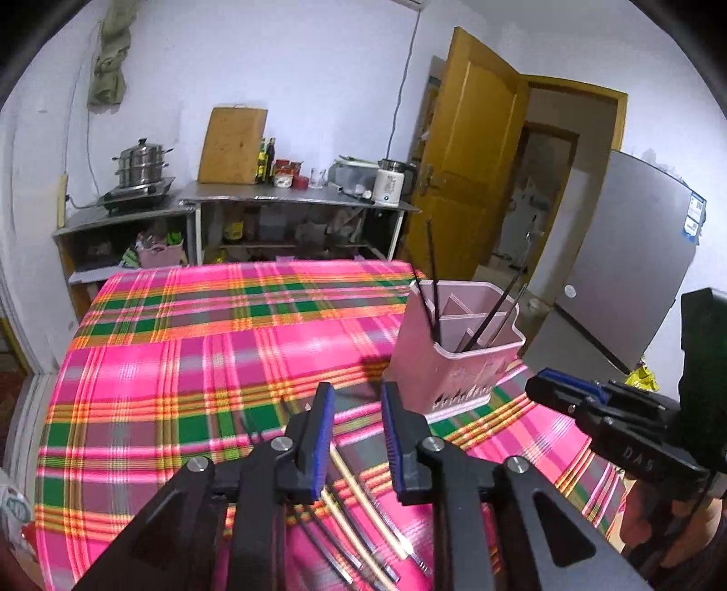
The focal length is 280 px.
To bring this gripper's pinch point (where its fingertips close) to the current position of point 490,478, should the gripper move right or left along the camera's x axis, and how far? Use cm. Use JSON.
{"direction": "right", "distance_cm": 3.8}

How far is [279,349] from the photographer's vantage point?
373 mm

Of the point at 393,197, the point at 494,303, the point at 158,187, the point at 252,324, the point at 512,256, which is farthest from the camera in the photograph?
the point at 512,256

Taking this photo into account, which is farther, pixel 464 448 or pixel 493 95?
pixel 493 95

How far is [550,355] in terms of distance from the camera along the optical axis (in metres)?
1.056

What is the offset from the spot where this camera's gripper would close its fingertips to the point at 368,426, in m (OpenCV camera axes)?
(0.010, 0.088, 0.171)

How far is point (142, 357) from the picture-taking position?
293mm

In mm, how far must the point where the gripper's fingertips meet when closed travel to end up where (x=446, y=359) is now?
156

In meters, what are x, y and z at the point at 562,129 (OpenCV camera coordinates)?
(2.179, -2.030, 1.883)

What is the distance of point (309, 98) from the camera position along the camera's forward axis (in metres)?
1.206

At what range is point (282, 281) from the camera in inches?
21.10

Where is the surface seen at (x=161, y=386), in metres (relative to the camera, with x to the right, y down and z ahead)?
(-0.241, 0.083, 0.269)

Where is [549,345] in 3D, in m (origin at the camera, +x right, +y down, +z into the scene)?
(0.862, 0.126, 1.062)

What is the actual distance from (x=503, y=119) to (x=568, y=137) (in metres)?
1.517

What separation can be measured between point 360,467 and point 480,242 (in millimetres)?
2071

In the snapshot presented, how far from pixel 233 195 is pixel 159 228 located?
0.373 meters

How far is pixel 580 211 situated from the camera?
79.81 inches

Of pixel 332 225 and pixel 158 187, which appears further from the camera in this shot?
pixel 332 225

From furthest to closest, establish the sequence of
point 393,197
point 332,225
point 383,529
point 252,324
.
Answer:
point 332,225
point 393,197
point 252,324
point 383,529

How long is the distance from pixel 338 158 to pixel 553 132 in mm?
2678

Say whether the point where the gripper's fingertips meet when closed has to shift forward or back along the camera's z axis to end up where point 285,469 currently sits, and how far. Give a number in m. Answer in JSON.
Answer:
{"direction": "back", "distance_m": 0.061}

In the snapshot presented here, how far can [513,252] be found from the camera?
3446 millimetres

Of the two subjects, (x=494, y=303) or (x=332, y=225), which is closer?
(x=494, y=303)

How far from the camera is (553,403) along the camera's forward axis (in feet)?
0.470

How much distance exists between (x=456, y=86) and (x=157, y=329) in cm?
176.3

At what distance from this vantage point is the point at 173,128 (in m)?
0.978

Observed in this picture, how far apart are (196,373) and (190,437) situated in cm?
9.3
